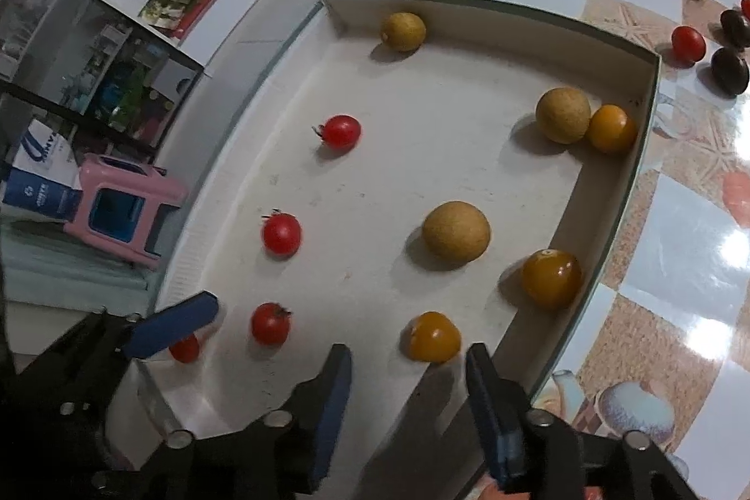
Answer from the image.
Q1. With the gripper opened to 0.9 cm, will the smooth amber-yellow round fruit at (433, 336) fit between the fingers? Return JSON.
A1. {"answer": false}

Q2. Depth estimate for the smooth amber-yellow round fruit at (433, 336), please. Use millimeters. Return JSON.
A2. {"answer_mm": 129}

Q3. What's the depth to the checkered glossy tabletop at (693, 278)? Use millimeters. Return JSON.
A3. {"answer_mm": 111}

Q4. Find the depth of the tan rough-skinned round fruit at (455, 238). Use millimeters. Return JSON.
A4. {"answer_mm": 125}

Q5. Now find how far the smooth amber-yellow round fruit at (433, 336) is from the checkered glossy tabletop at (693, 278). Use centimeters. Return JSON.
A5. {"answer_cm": 11.9}

